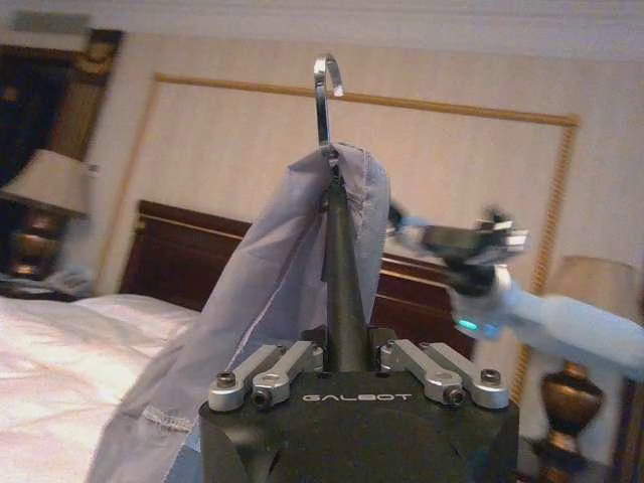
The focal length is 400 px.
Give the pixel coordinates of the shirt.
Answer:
(263, 291)

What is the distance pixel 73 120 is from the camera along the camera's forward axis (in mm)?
2610

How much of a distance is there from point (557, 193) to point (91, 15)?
3.153 meters

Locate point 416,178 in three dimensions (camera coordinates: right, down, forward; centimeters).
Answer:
(45.7, -33.8, 196.7)

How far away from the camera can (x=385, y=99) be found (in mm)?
2073

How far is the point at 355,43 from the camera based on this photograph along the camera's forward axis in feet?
7.122

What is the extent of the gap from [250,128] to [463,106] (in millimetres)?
1150

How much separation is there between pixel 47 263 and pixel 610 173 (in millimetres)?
2973

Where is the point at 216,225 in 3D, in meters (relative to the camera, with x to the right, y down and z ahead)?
(-0.579, -0.113, 2.143)

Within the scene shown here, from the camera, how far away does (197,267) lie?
84.75 inches

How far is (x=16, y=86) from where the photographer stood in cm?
302.4

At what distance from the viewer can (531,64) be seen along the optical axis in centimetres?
190.5

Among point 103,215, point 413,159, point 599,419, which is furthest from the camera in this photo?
point 103,215

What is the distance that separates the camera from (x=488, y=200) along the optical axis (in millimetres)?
1864

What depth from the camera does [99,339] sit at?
121.6 cm

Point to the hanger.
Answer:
(342, 271)

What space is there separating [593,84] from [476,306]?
73.03 inches

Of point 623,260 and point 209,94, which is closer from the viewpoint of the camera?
point 623,260

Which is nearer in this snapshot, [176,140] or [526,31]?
[526,31]
